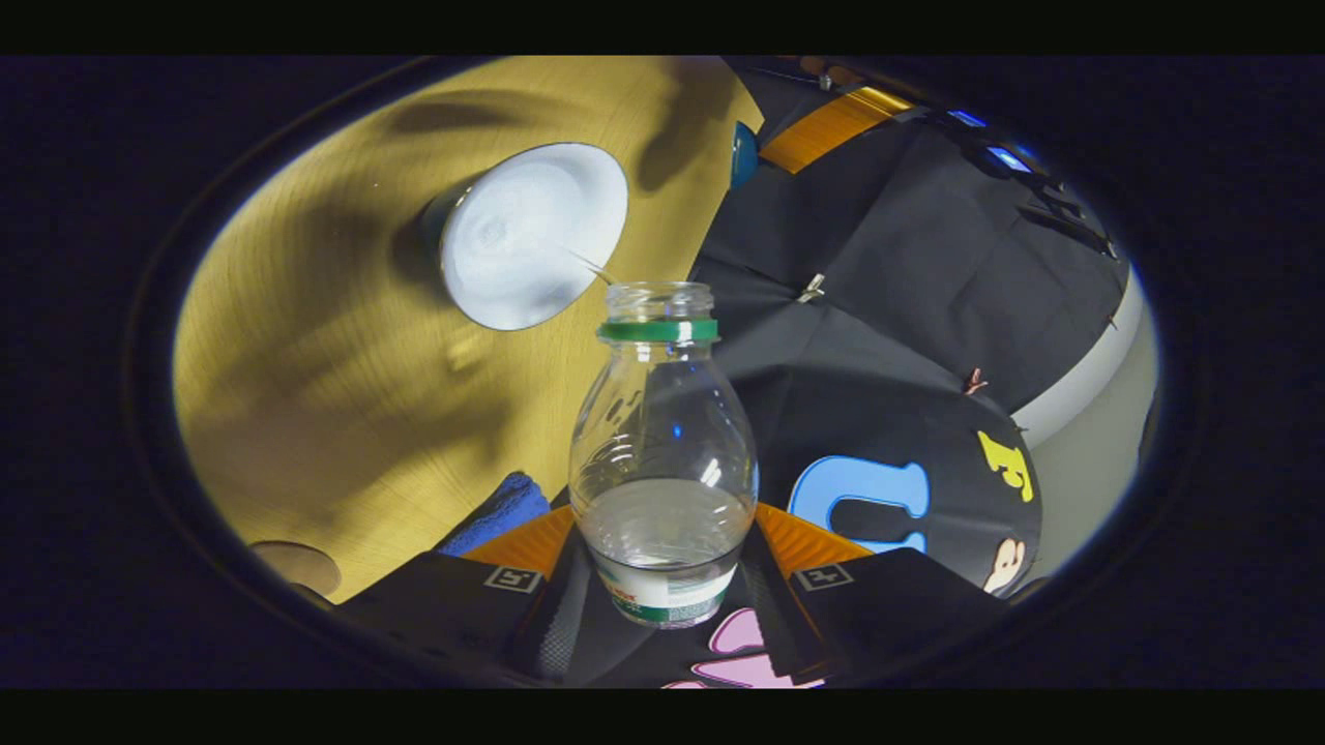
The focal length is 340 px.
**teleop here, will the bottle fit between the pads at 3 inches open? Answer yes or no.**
yes

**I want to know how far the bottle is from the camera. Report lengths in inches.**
around 3.7 inches

